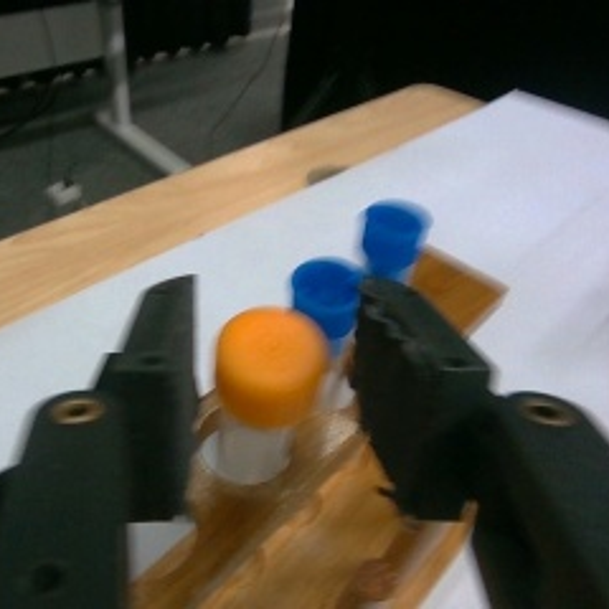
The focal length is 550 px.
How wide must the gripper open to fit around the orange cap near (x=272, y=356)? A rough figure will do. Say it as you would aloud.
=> Seventeen millimetres
